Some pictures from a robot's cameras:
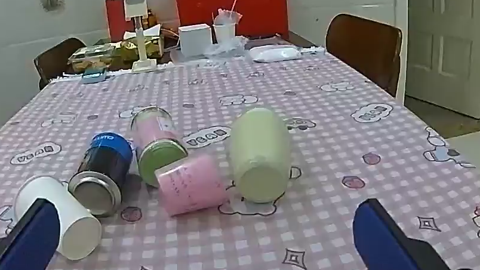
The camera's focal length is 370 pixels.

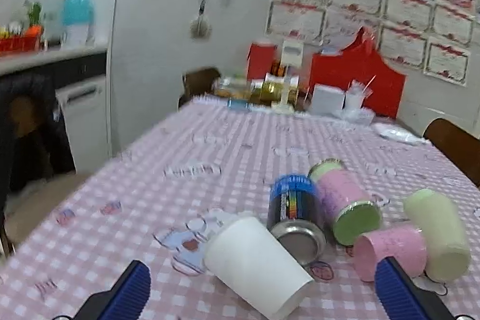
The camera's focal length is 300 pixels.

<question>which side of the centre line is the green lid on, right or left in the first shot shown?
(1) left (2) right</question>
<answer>(1)</answer>
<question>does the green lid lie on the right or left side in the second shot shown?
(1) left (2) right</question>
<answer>(2)</answer>
